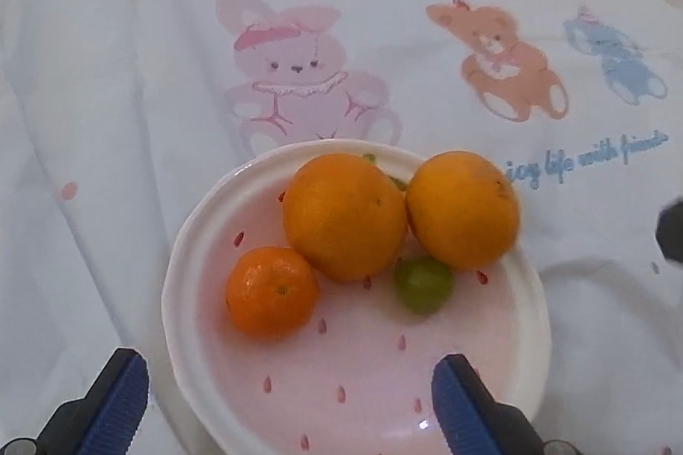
To fit around the small mandarin at (x=271, y=292), the fingers should spread 0.042 m.
The z-distance from the camera to the small green fruit at (x=423, y=284) is 0.227 m.
Along the camera's viewing axis, the small mandarin at (x=271, y=292) is 0.197 m out.
Seen from the camera, the white cloth at (x=60, y=132) lies at a depth of 0.245 m.
